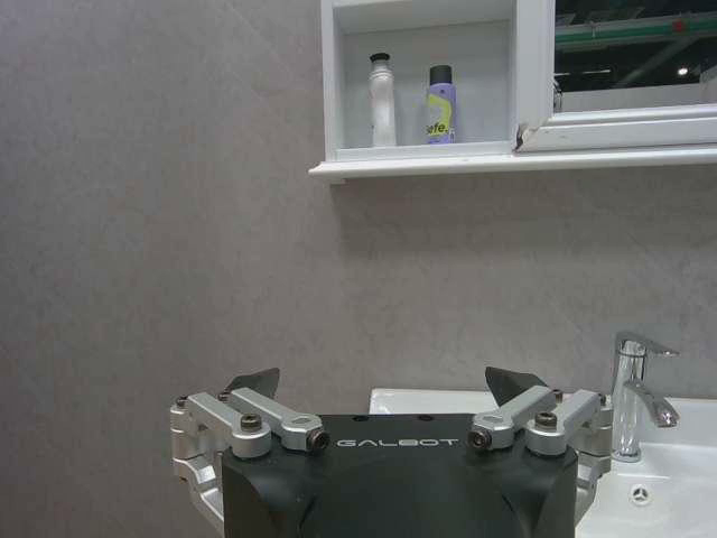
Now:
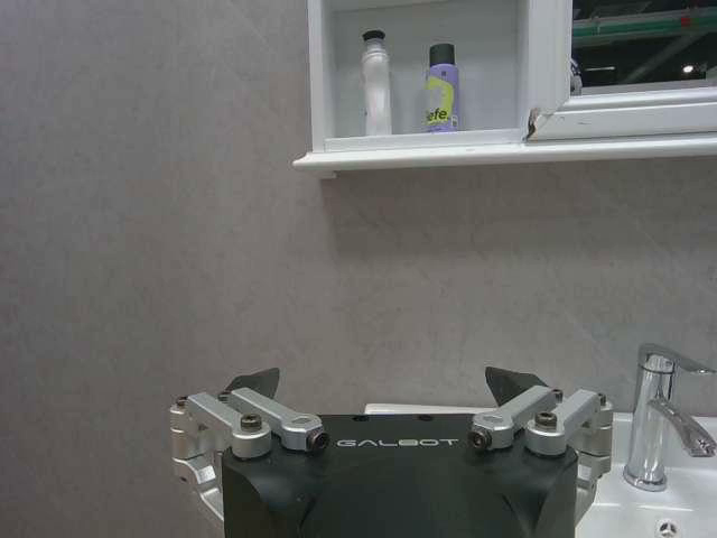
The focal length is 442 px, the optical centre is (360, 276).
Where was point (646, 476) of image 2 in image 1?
[623, 450]
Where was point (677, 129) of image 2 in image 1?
[646, 142]
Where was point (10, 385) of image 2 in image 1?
[41, 375]
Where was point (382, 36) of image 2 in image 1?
[387, 58]
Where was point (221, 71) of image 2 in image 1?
[240, 86]
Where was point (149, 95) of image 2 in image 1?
[173, 108]
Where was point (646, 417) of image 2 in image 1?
[623, 397]
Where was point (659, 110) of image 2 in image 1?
[631, 126]
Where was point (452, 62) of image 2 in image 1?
[449, 81]
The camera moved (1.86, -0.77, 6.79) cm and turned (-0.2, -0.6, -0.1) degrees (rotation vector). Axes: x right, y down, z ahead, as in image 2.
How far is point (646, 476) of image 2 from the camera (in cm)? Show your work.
Match in image 1: (623, 450)
Lens distortion: small
Corrected for the turn = (623, 450) rotated by (0.2, 0.6, 0.1) degrees = (629, 450)
Disparity in y = 450 - 476 = -26 px
Pixels from centre = 450 - 276 = 174 px
Depth = (focal length × move down - pixels from centre × move ahead) / disparity = (442 × (-0.77) - 174 × 6.79) / (-26) = (-340.34 - 1181.46) / (-26) = -1521.8 / (-26) = 58.5 cm
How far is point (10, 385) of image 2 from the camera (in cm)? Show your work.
Match in image 1: (41, 375)
Lens distortion: small
Corrected for the turn = (41, 375) rotated by (0.2, 0.6, 0.1) degrees = (48, 372)
Disparity in x = 48 - 10 = 38 px
Pixels from centre = 48 - 360 = -312 px
Depth = (focal length × move right - pixels from centre × move ahead) / disparity = (442 × 1.86 - (-312) × 6.79) / 38 = (822.12 - (-2118.48)) / 38 = 2940.6 / 38 = 77.4 cm
